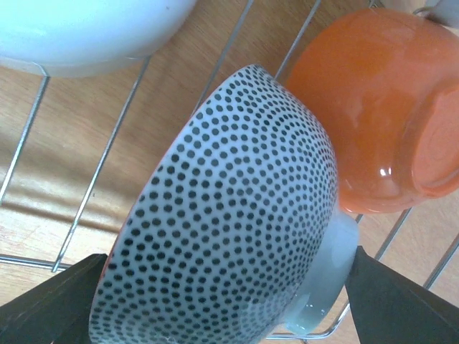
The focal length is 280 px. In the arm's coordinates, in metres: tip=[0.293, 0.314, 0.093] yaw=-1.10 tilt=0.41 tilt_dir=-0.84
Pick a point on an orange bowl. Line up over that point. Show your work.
Orange bowl: pixel (376, 77)
Spot straight below the gripper: (229, 269)
Error right in the image ≈ 0.073 m
Error up in the image ≈ 0.060 m
Image right, in the arm's axes = (cos(yaw), sin(yaw)) = (cos(-1.10), sin(-1.10)) = (0.454, -0.891)
Image up, in the arm's axes = (-sin(yaw), cos(yaw)) = (0.891, 0.454)
Move = error right · image right + error up · image up = 0.073 · (0.454, -0.891) + 0.060 · (0.891, 0.454) = (0.087, -0.038) m
Target = tip + move = (0.293, 0.314) + (0.087, -0.038) = (0.380, 0.276) m
Distance to move = √(0.087² + (-0.038)²) = 0.095 m
Lined up before moving (within 0.02 m)? 0.095 ≥ 0.02, so no
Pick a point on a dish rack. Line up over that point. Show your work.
Dish rack: pixel (56, 265)
Spot straight below the gripper: (229, 269)
Error right in the image ≈ -0.070 m
Error up in the image ≈ -0.038 m
Image right, in the arm's axes = (cos(yaw), sin(yaw)) = (cos(-1.10), sin(-1.10)) = (0.454, -0.891)
Image up, in the arm's axes = (-sin(yaw), cos(yaw)) = (0.891, 0.454)
Move = error right · image right + error up · image up = -0.070 · (0.454, -0.891) + (-0.038) · (0.891, 0.454) = (-0.066, 0.045) m
Target = tip + move = (0.293, 0.314) + (-0.066, 0.045) = (0.227, 0.359) m
Distance to move = √((-0.066)² + 0.045²) = 0.080 m
Lined up before moving (within 0.02 m)? 0.080 ≥ 0.02, so no
